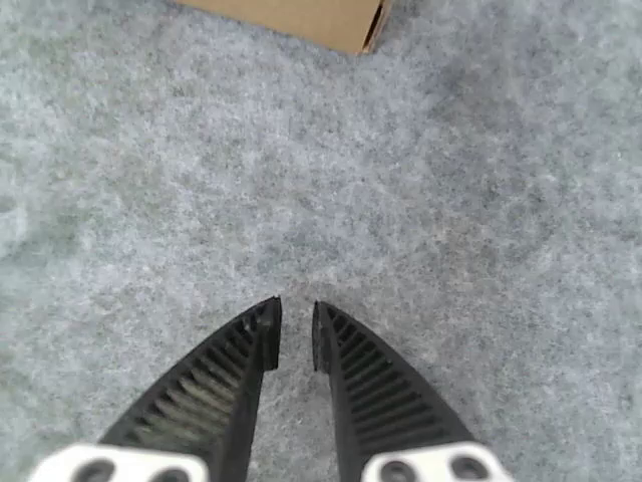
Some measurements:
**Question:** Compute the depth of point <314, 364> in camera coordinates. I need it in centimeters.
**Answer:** 13.5

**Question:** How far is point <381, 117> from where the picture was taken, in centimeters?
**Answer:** 14.6

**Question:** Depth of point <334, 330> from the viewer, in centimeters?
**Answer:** 11.6

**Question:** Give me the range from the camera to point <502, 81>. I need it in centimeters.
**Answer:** 15.0

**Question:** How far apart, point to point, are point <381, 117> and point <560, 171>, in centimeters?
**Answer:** 6.2

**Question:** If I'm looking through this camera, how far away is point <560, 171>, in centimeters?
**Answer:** 15.0

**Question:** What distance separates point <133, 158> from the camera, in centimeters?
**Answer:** 13.8

